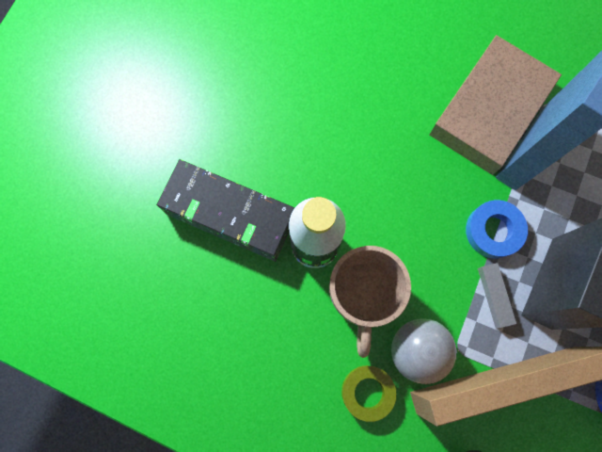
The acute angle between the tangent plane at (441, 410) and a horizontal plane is 0°.
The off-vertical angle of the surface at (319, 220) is 90°.
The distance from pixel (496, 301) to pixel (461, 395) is 5.5 inches.
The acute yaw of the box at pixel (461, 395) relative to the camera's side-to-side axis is 15°.
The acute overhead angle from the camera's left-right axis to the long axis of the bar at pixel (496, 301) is 77°.
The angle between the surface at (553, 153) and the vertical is 0°.
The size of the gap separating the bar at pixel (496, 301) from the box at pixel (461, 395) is 1.6 inches.
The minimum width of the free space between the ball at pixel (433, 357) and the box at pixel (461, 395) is 0.3 inches.
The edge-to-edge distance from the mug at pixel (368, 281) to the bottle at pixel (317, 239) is 0.3 inches.
